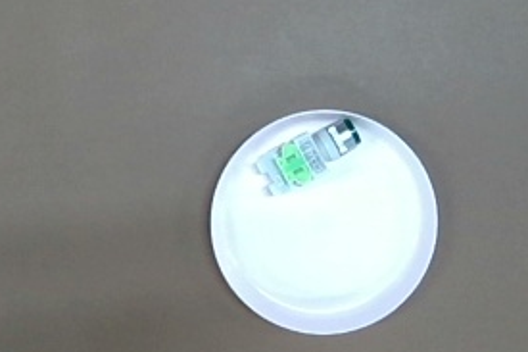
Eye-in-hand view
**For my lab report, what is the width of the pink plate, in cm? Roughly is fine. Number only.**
18

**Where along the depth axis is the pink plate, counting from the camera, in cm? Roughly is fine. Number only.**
62

